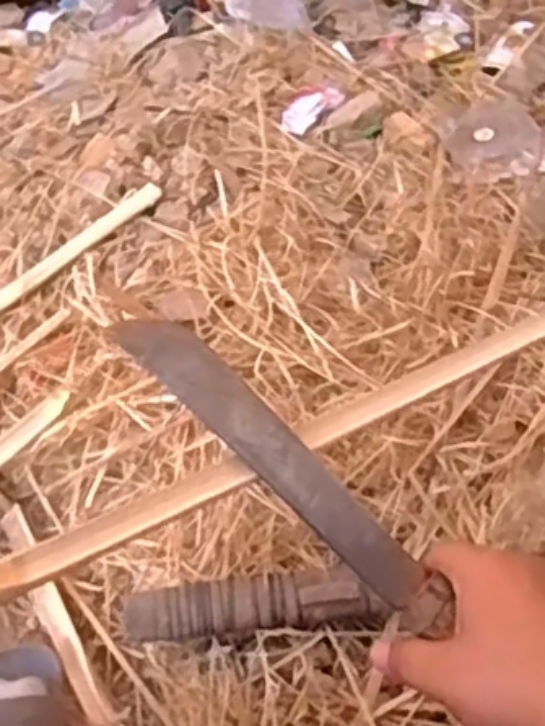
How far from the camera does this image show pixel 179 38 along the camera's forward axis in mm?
1294

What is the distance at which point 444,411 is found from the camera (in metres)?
0.908

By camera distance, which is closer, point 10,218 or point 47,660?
point 47,660

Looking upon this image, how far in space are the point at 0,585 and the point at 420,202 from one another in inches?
30.44

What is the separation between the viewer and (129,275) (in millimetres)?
1055

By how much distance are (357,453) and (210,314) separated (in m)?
0.229

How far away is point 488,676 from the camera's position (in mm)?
403

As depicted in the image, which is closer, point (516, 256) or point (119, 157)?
point (516, 256)

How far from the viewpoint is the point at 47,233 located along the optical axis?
1.087 metres

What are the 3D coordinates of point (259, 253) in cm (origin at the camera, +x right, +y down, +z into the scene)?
(-1.4, -12.2, 100.2)

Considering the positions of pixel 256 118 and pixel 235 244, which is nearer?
pixel 235 244

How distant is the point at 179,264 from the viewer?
3.427ft

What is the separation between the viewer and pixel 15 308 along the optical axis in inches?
40.08

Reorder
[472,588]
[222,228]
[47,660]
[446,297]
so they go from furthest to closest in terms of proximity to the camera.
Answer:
[222,228] > [446,297] > [47,660] > [472,588]

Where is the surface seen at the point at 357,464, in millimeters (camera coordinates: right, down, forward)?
(80, 96, 868)

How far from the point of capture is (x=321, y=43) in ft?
4.143

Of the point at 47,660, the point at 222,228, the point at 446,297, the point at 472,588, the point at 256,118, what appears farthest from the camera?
the point at 256,118

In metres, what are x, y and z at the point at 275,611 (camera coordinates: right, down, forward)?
(0.003, 0.216, 0.809)

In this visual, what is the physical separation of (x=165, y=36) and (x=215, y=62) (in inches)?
4.17

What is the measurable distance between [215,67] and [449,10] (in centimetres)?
35.4

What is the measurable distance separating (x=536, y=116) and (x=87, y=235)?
609mm

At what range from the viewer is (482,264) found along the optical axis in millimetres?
981

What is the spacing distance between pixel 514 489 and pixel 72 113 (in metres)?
0.759
